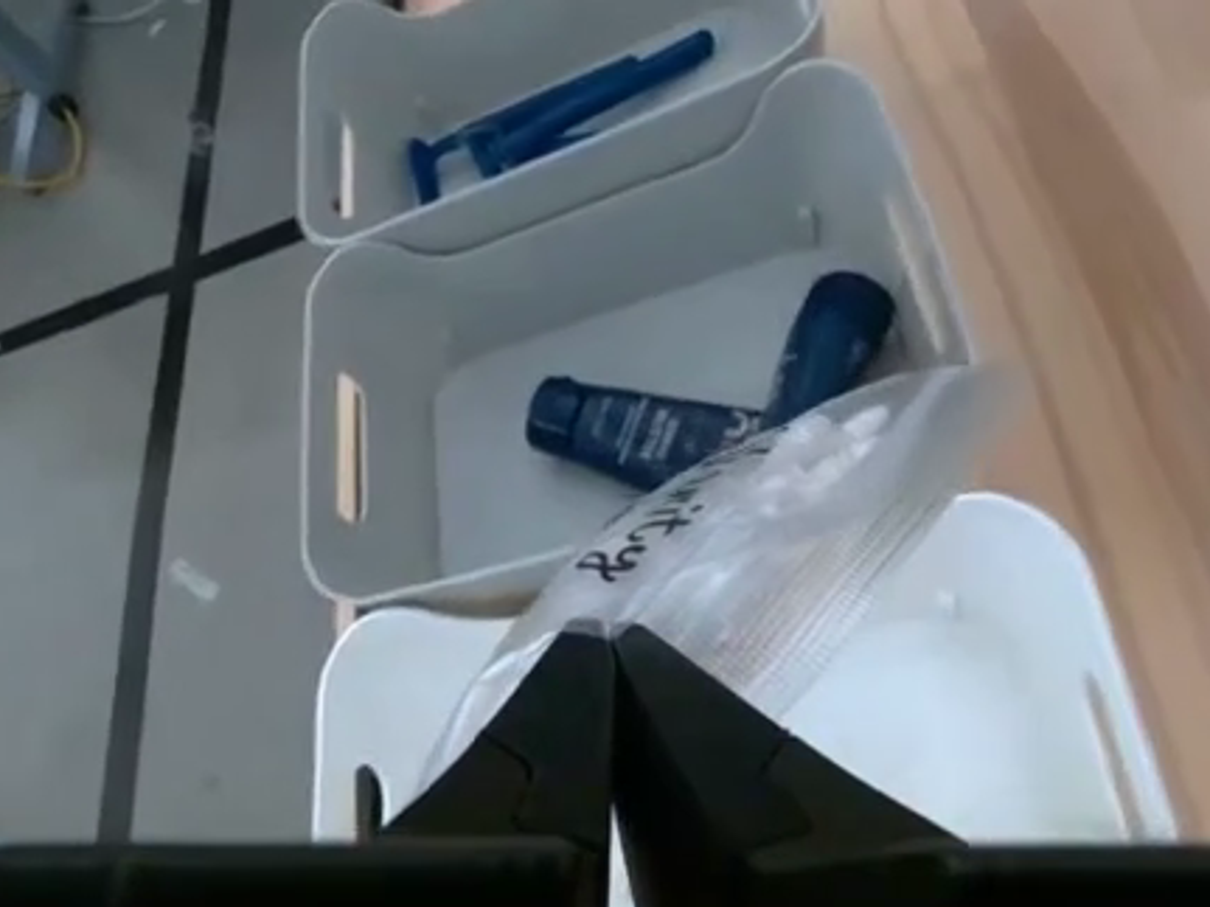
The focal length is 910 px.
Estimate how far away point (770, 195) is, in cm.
31.0
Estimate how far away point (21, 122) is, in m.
2.290
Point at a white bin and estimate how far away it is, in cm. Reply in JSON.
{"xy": [411, 74], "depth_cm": 41.0}
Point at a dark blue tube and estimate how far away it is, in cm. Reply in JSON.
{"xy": [627, 433], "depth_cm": 31.6}
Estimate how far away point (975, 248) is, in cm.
31.2
